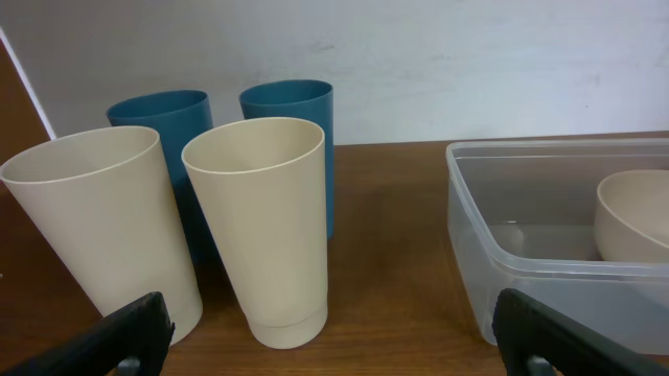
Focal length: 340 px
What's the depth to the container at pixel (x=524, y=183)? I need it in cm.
approx. 36.4 cm
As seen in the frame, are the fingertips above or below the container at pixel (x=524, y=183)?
below
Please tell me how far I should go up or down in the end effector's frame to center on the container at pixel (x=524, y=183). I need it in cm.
8.3 cm down
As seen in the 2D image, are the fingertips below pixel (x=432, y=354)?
no
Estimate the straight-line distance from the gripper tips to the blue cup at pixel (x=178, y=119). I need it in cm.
approx. 25.0 cm
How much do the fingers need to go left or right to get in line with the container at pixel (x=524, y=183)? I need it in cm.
20.4 cm right
